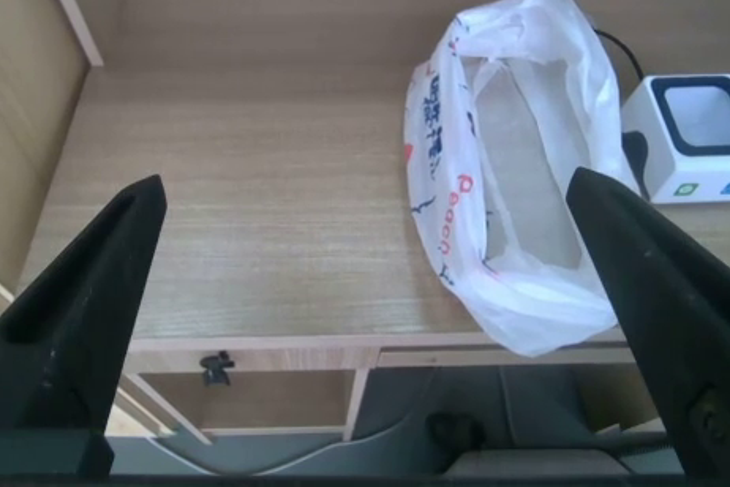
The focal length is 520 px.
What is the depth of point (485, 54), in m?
0.580
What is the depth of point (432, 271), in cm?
46.3
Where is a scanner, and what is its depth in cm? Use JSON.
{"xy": [696, 132], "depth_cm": 48.1}
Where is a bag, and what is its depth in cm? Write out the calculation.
Location: (433, 155)
Opposite edges: (408, 198), (624, 153)
Apparent size = √((624 − 408)² + (198 − 153)²) = 221 px
Actual size ≈ 18.9 cm
Distance = focal length × actual size ÷ apparent size = 520 × 18.9 ÷ 221 = 44.5 cm
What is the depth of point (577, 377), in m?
1.118
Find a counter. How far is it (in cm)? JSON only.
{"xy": [253, 188], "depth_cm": 51.2}
